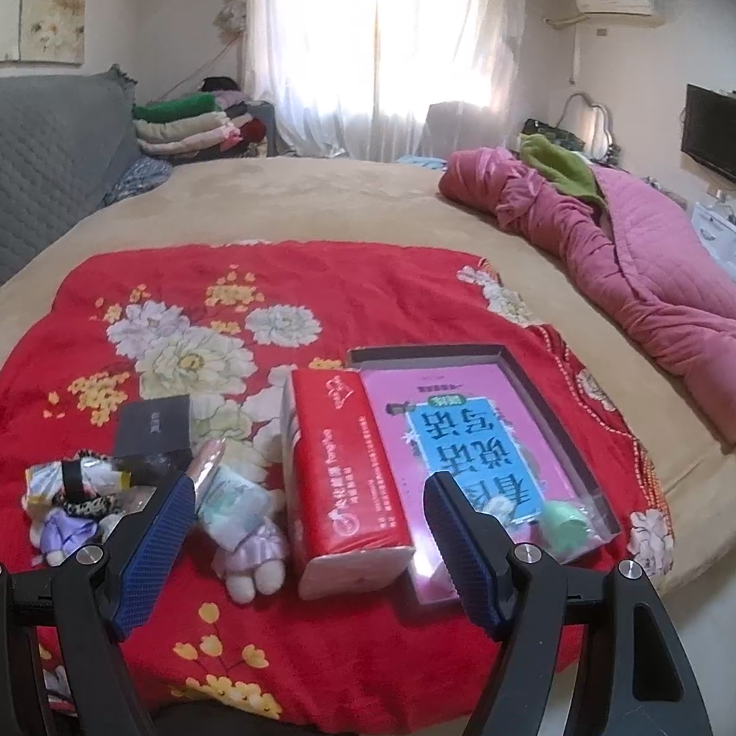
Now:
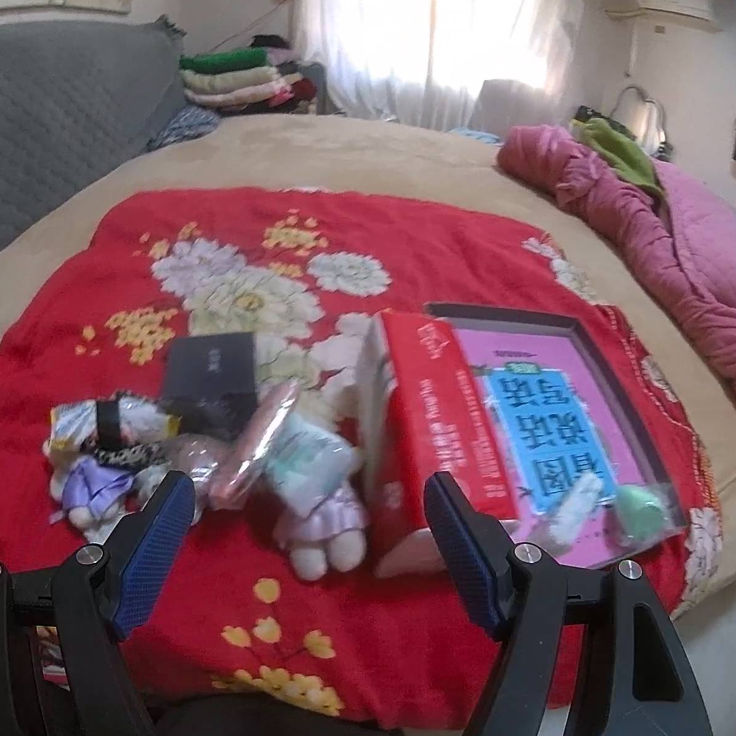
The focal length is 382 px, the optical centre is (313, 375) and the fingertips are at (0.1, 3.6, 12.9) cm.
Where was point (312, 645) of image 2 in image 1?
[249, 657]
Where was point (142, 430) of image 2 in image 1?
[100, 485]
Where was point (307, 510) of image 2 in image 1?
[233, 545]
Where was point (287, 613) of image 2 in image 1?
[227, 631]
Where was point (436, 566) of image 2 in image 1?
[359, 587]
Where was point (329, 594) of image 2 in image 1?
[260, 614]
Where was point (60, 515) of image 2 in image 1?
[40, 559]
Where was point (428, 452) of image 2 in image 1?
[326, 492]
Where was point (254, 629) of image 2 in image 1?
[200, 644]
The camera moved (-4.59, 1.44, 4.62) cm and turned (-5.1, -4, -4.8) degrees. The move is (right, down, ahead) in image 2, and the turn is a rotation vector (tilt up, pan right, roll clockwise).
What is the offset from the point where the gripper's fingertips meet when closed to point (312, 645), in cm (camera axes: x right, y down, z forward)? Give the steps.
Match in image 1: (249, 657)
Lens distortion: too large to triangulate
Estimated depth ≈ 19.1 cm
Right of the camera ≈ 0.0 cm
Down from the camera ≈ 16.5 cm
From the fingertips = (right, down, depth) − fingertips = (0.0, 16.5, 19.1) − (0.1, 3.6, 12.9) = (-0.1, 12.9, 6.2) cm
Between the fingers? no
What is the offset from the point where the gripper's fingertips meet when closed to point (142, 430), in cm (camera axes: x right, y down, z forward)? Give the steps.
Match in image 1: (100, 485)
Lens distortion: too large to triangulate
Estimated depth ≈ 26.2 cm
Right of the camera ≈ -12.7 cm
Down from the camera ≈ 4.1 cm
From the fingertips = (right, down, depth) − fingertips = (-12.7, 4.1, 26.2) − (0.1, 3.6, 12.9) = (-12.8, 0.5, 13.3) cm
Between the fingers? no
